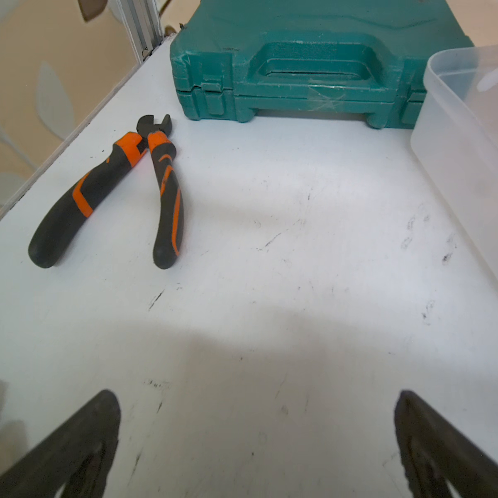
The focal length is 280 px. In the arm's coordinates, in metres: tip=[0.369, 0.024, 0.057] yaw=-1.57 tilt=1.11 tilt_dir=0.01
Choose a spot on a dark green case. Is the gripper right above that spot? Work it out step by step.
Dark green case: pixel (331, 56)
Spot straight below the gripper: (259, 423)
Gap right in the picture ≈ 0.064 m
Gap up in the picture ≈ 0.248 m
Picture right, in the arm's axes = (cos(yaw), sin(yaw)) = (cos(-1.57), sin(-1.57)) = (0.001, -1.000)
Picture up, in the arm's axes = (-sin(yaw), cos(yaw)) = (1.000, 0.001)
Move = gap right * picture right + gap up * picture up = 0.064 * (0.001, -1.000) + 0.248 * (1.000, 0.001) = (0.248, -0.064) m
Target = tip + move = (0.369, 0.024) + (0.248, -0.064) = (0.617, -0.040) m
Length of the move = sqrt(0.248^2 + (-0.064)^2) = 0.256 m
Lined up (within 0.02 m)? 0.256 >= 0.02, so no
